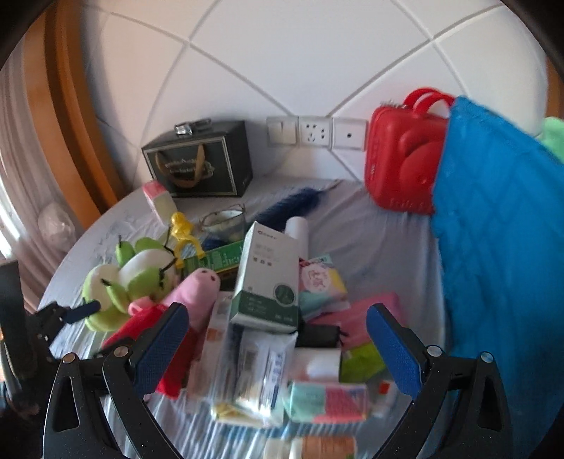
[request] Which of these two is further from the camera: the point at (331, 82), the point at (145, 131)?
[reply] the point at (145, 131)
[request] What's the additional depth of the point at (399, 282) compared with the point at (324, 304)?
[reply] 0.050 m
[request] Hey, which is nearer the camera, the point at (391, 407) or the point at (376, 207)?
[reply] the point at (391, 407)
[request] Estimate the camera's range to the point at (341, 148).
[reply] 0.510 m
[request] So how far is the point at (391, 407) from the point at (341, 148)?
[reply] 0.550 m
